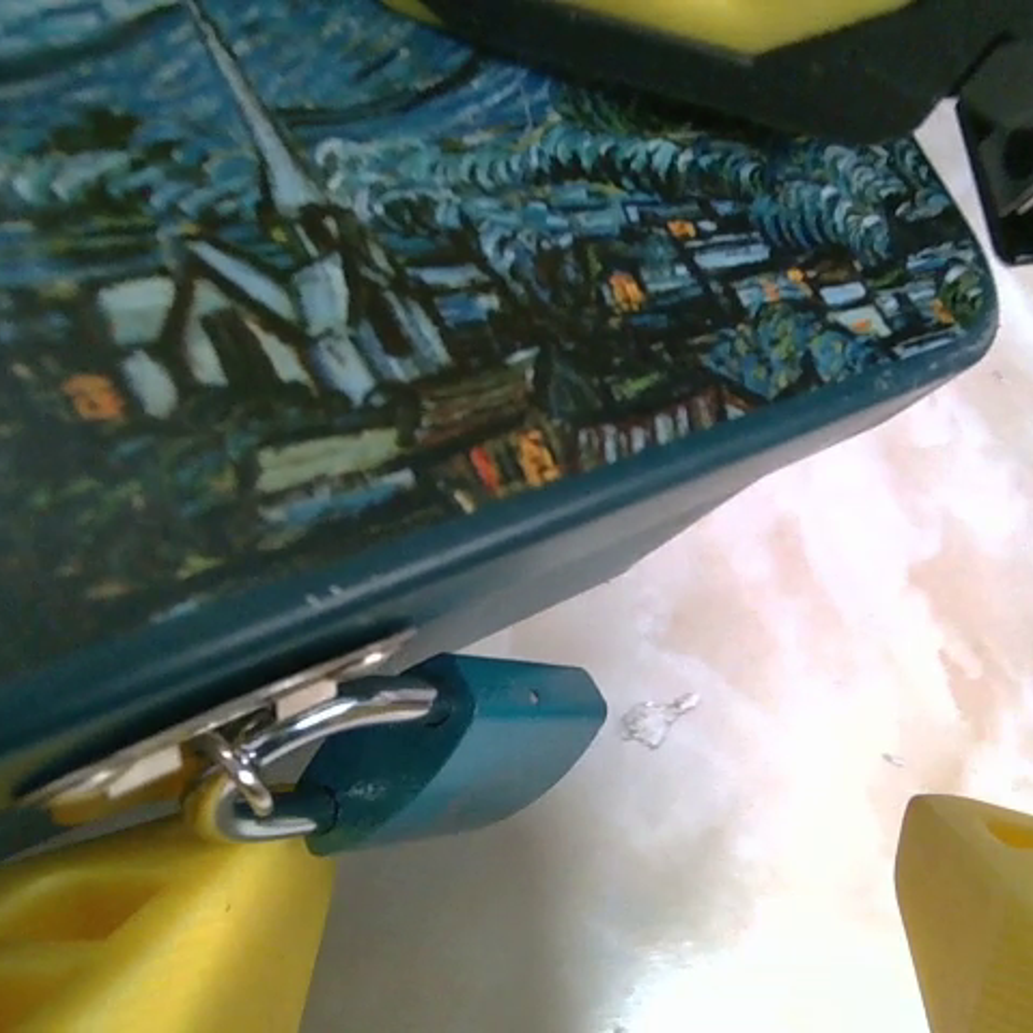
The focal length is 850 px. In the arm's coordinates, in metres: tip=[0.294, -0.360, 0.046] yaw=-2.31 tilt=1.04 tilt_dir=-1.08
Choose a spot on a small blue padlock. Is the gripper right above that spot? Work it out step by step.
Small blue padlock: at (444, 747)
Where the gripper would land: (507, 859)
Gap right in the image ≈ -0.022 m
Gap up in the image ≈ 0.005 m
Image right, in the arm's axes = (cos(yaw), sin(yaw)) = (cos(-2.31), sin(-2.31)) = (-0.674, -0.739)
Image up, in the arm's axes = (-sin(yaw), cos(yaw)) = (0.739, -0.674)
Move = gap right × image right + gap up × image up = -0.022 × (-0.674, -0.739) + 0.005 × (0.739, -0.674) = (0.019, 0.013) m
Target = tip + move = (0.294, -0.360) + (0.019, 0.013) = (0.313, -0.347) m
Distance to move = √(0.019² + 0.013²) = 0.023 m
Lined up (within 0.02 m)? 0.023 ≥ 0.02, so no
